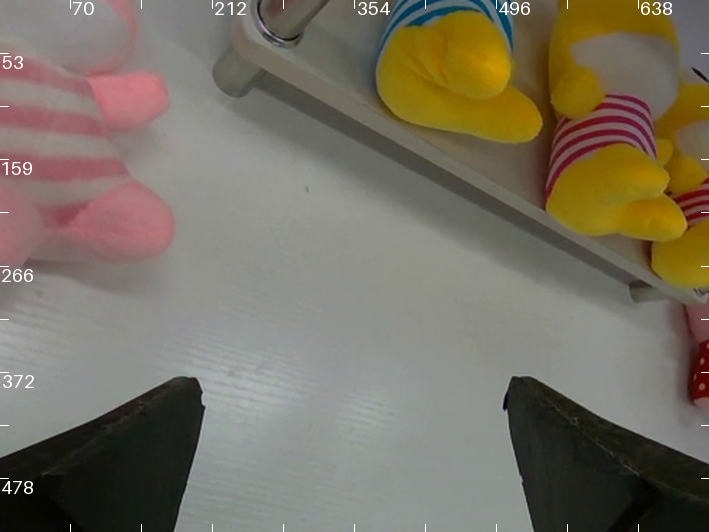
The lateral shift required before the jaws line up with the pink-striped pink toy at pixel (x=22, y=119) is 132 millimetres to the left.
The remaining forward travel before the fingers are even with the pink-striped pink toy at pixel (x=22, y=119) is 118 millimetres.
